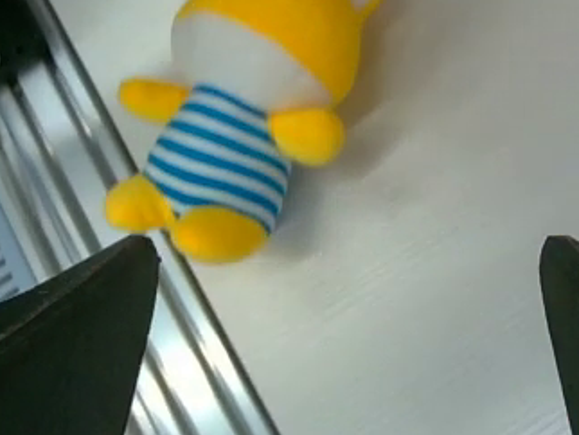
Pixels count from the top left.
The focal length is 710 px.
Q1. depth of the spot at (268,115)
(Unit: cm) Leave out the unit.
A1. 37.9

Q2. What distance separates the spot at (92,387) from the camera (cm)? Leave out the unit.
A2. 12.0

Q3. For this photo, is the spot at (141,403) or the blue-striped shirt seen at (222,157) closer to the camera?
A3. blue-striped shirt seen at (222,157)

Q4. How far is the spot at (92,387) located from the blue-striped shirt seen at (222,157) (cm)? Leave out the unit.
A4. 26.2

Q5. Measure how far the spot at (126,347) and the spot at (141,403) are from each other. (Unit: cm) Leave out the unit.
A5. 33.7

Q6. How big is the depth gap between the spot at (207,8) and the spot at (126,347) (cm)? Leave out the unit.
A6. 23.5

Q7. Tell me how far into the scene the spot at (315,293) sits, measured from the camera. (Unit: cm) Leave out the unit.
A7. 42.9

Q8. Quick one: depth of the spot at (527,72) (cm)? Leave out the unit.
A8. 40.1

